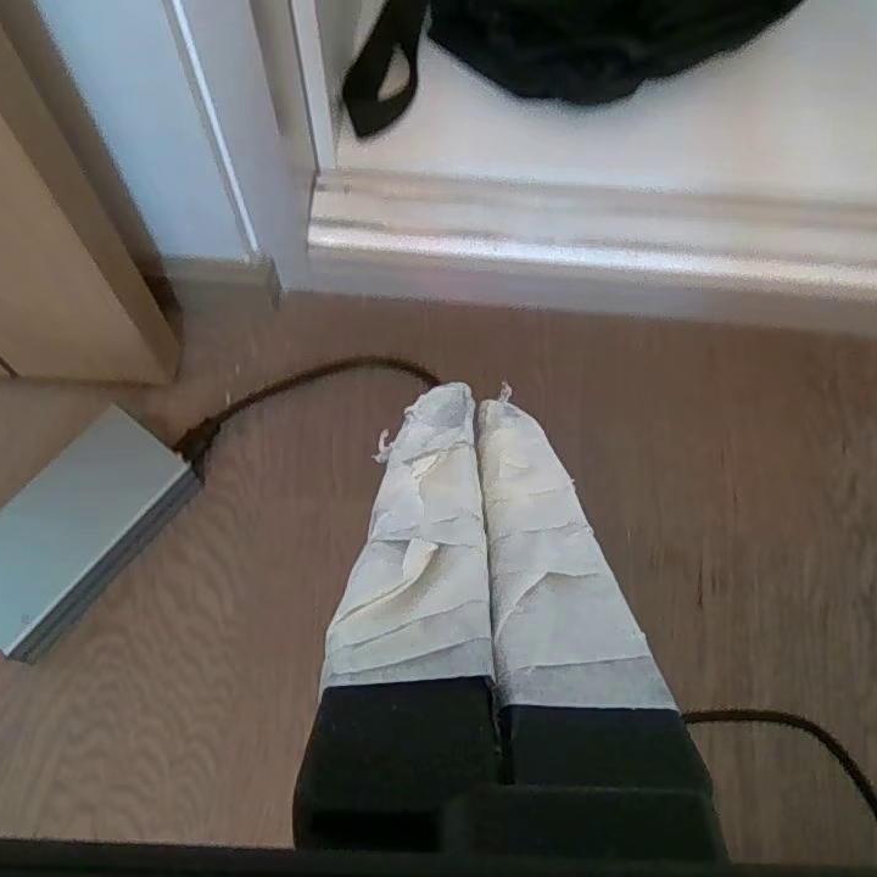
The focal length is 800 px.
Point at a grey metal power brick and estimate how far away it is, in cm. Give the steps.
Location: (68, 531)
Endpoints: (23, 486), (112, 578)
Apparent size = √((112 - 23)² + (578 - 486)²) = 128 px
Actual size ≈ 11.0 cm
Depth = focal length · actual size / apparent size = 800 · 11.0 / 128 = 68.8 cm
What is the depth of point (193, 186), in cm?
65.3
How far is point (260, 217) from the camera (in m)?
0.702
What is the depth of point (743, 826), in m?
0.621
